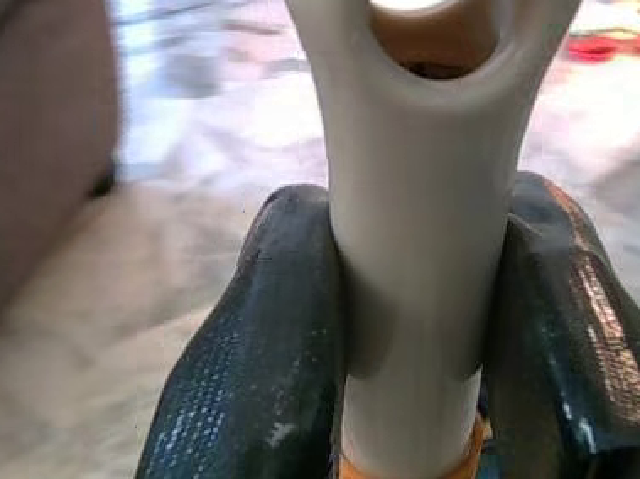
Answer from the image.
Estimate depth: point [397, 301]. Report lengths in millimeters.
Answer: I'd estimate 79mm.
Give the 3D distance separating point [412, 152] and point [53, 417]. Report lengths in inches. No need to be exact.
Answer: About 41in apart.
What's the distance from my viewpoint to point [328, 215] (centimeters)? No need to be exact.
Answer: 9cm from the camera.
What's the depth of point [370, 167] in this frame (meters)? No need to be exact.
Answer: The depth is 0.07m.
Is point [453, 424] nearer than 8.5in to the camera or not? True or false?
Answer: true
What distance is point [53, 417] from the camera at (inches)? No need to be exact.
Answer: Looks like 40in.
